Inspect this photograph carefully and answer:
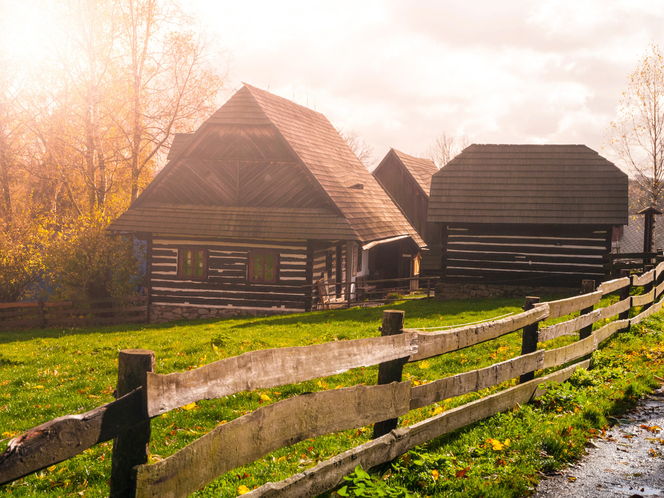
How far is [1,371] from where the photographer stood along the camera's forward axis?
993cm

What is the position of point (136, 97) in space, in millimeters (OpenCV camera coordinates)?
(-9061, -7024, 24655)

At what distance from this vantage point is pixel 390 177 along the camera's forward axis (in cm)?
3379

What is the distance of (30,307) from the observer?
66.6 ft

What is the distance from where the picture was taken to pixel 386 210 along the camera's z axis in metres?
25.5

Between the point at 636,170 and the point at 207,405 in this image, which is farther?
the point at 636,170

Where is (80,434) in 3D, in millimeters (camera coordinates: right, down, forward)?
(-1115, 824, 2357)

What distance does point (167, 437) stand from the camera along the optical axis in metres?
5.47

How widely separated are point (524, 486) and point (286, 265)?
15709mm

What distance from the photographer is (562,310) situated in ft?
20.7

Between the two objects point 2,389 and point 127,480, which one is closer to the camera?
point 127,480

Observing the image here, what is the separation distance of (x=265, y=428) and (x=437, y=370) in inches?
198

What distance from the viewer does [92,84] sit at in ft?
73.1

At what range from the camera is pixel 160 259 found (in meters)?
20.2

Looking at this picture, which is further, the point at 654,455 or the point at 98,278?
the point at 98,278

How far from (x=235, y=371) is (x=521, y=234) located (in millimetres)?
19716

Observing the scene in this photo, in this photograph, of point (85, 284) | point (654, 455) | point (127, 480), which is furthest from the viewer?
point (85, 284)

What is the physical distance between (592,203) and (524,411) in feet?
56.9

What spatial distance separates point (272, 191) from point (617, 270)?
43.7 ft

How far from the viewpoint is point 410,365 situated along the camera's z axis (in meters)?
8.26

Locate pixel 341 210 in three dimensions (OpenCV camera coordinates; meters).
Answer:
(0.34, -1.41, 19.42)

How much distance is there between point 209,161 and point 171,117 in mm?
7138

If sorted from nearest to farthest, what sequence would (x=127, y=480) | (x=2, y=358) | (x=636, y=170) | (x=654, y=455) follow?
(x=127, y=480) → (x=654, y=455) → (x=2, y=358) → (x=636, y=170)
